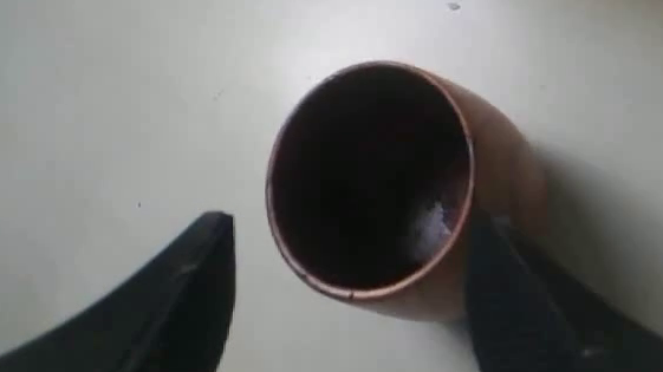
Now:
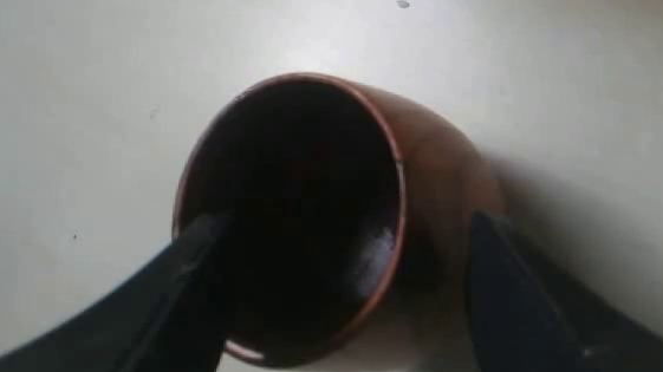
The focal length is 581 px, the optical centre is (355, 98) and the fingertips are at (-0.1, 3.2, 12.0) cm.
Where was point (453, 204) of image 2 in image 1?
[507, 181]
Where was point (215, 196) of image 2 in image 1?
[299, 167]
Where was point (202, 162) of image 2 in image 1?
[291, 137]
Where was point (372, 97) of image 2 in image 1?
[445, 84]
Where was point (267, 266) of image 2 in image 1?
[337, 228]
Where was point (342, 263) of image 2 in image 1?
[397, 230]
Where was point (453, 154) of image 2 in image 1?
[507, 137]
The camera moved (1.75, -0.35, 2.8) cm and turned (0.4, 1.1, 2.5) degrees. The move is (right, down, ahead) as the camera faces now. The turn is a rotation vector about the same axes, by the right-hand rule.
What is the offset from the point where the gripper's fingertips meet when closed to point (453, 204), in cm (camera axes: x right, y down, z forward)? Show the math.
Same point in image 1: (507, 181)
Lens distortion: small
Corrected for the turn = (507, 181) rotated by (-0.4, -1.1, -2.5) degrees = (499, 178)
Shift in x = 499 - 453 = 46 px
Pixels from centre = 499 - 355 = 144 px
Depth = (focal length * move right - pixels from centre * move ahead) / shift = (581 * 1.75 - 144 * 2.8) / 46 = (1016.75 - 403.2) / 46 = 613.55 / 46 = 13.3 cm
Right of the camera = (x - centre x) * depth / focal length = (453 - 355) * 13.3 / 581 = 2.2 cm
Down from the camera = (y - centre y) * depth / focal length = (204 - 98) * 13.3 / 581 = 2.4 cm
Offset = (right, down, depth) - fingertips = (2.2, 2.4, 13.3) - (-0.1, 3.2, 12.0) = (2.3, -0.8, 1.3) cm
Between the fingers? no
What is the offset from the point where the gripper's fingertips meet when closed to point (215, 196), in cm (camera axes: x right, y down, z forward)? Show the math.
Same point in image 1: (299, 167)
Lens distortion: small
Corrected for the turn = (299, 167) rotated by (-0.4, -1.1, -2.5) degrees = (291, 174)
Shift in x = 291 - 215 = 76 px
Pixels from centre = 291 - 355 = -64 px
Depth = (focal length * move right - pixels from centre * move ahead) / shift = (581 * 1.75 - (-64) * 2.8) / 76 = (1016.75 - (-179.2)) / 76 = 1195.95 / 76 = 15.7 cm
Right of the camera = (x - centre x) * depth / focal length = (215 - 355) * 15.7 / 581 = -3.8 cm
Down from the camera = (y - centre y) * depth / focal length = (196 - 98) * 15.7 / 581 = 2.6 cm
Offset = (right, down, depth) - fingertips = (-3.8, 2.6, 15.7) - (-0.1, 3.2, 12.0) = (-3.7, -0.6, 3.7) cm
Between the fingers? no
